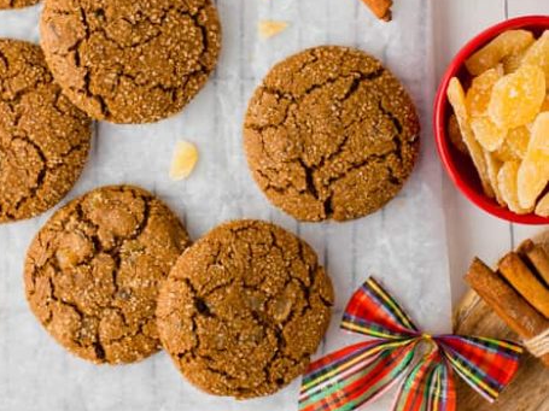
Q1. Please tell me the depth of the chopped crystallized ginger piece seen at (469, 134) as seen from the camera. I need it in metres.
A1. 0.68

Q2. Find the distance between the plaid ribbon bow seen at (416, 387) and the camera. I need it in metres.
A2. 0.71

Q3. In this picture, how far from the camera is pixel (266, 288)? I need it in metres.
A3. 0.70

